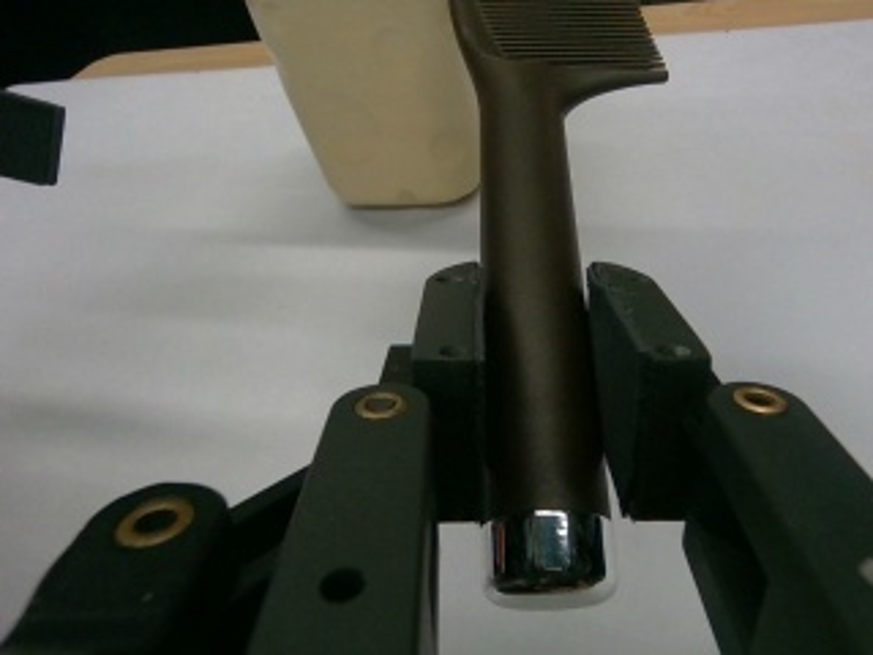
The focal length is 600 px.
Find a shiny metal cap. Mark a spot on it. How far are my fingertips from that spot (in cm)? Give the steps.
Where the fingertips would meet: pixel (539, 361), depth ≈ 11.2 cm
Shiny metal cap: pixel (552, 566), depth ≈ 7.5 cm
Forward = object depth − fingertip depth = 7.5 − 11.2 = -3.7 cm
Right of the fingertips ≈ -0.1 cm
Down from the fingertips ≈ 2.4 cm
Total distance = √(forward² + right² + down²) = √((-3.7)² + (-0.1)² + 2.4²) = 4.4 cm
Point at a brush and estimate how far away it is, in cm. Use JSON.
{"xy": [552, 50], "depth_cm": 12.8}
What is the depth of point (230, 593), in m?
0.060
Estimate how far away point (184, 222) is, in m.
0.331
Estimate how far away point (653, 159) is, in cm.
29.6
